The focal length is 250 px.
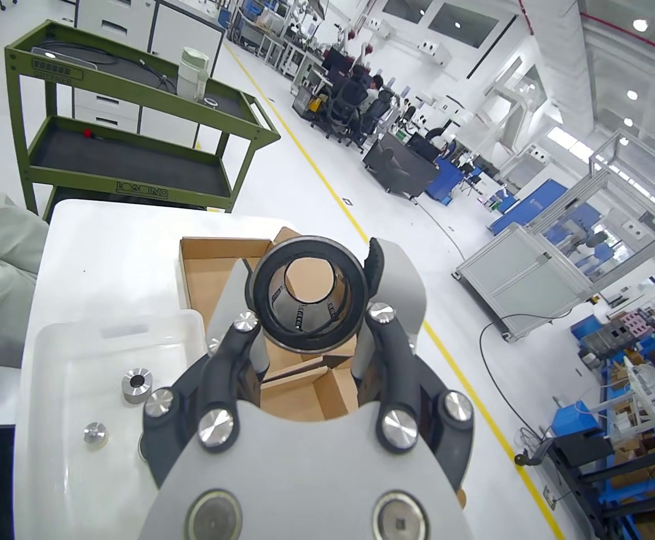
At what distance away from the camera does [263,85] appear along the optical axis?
4.240 meters

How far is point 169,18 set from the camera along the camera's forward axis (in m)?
1.181

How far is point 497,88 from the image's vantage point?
6.217 meters

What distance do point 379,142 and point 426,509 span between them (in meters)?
4.535

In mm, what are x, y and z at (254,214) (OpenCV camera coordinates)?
(-480, -328, 1746)

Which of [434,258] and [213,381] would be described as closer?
[213,381]

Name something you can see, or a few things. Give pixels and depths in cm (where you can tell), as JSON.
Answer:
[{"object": "tray", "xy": [77, 332], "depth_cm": 31.4}, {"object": "sleeve", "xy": [307, 246]}]

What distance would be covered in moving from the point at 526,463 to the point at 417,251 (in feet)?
6.595

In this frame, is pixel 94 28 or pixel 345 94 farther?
pixel 345 94

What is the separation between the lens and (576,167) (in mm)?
6027

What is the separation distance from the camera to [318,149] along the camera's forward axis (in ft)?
11.374

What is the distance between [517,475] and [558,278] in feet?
5.642

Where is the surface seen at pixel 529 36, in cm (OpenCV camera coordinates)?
(496.0, -533.3, 514.7)

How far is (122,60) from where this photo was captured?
0.765m

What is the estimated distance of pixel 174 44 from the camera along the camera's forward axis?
1.267 m

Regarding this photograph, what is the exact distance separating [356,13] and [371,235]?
7980 millimetres

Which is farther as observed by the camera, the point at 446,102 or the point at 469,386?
the point at 446,102

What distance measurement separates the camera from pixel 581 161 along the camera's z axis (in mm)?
6030
